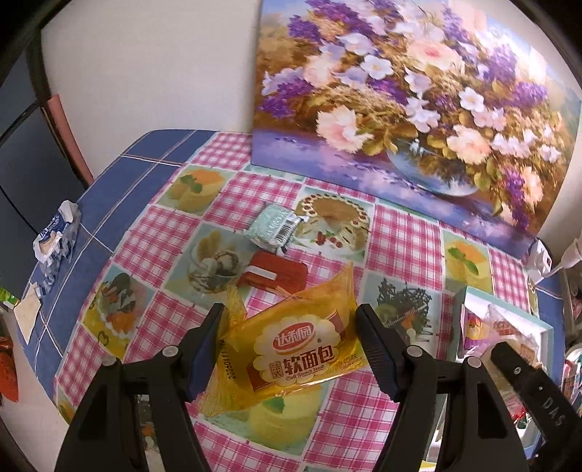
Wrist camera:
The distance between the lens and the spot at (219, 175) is 37 centimeters.
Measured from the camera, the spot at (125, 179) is 39 centimeters away.
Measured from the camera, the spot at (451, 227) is 31 centimeters away.
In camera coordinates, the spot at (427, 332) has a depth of 23 centimeters.
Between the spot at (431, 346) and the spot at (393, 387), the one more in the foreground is the spot at (393, 387).
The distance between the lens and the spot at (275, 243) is 27 centimeters.
